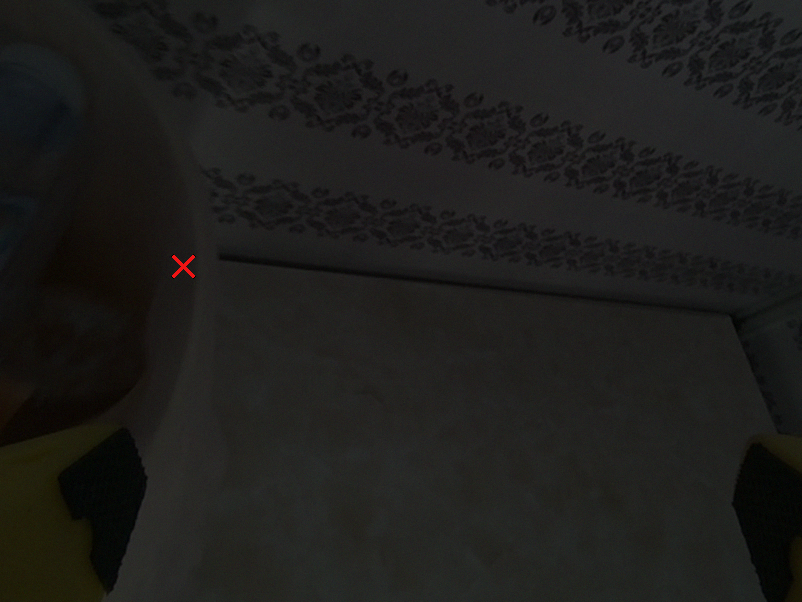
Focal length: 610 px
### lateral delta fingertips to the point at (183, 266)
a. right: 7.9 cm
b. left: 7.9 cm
b. left: 7.9 cm

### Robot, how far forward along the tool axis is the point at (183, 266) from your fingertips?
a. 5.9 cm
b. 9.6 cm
b. 9.6 cm

